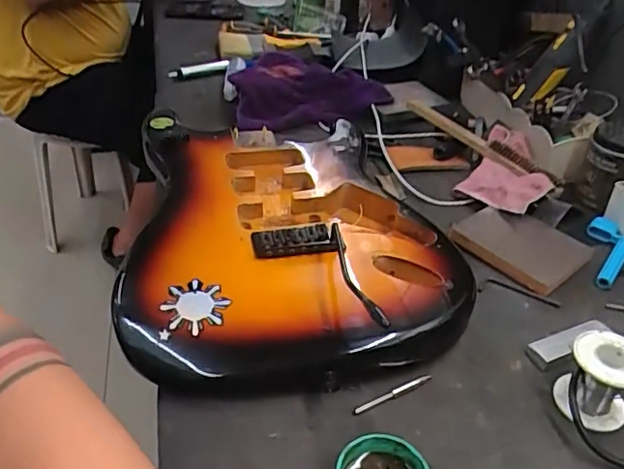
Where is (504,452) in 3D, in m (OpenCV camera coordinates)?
(0.140, 0.158, 0.405)

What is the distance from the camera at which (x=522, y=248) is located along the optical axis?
0.606 meters

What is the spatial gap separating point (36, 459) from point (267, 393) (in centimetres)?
19.6

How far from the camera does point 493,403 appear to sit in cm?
44.4

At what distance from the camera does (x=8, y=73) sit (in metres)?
1.272

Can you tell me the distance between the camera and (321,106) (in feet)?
2.771

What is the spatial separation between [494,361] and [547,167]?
317mm

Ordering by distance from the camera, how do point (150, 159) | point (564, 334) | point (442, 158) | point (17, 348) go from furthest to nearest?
1. point (442, 158)
2. point (150, 159)
3. point (564, 334)
4. point (17, 348)

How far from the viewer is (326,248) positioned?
510mm

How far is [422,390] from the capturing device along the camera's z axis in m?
0.449

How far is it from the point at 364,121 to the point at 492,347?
471mm

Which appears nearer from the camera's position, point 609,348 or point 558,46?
point 609,348

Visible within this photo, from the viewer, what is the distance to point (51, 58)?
1.291 metres

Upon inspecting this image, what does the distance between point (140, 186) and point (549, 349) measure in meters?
1.233

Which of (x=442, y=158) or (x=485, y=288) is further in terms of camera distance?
(x=442, y=158)

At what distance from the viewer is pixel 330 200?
1.979 ft

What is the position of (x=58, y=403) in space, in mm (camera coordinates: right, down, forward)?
(-135, 90, 298)

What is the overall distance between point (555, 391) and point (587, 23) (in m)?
0.525

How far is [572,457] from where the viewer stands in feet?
1.315

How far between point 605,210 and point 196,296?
483 mm

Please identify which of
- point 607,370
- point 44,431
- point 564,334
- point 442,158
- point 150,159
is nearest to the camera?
point 44,431

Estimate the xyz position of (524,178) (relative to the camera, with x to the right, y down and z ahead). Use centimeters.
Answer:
(24.8, -6.5, 64.8)
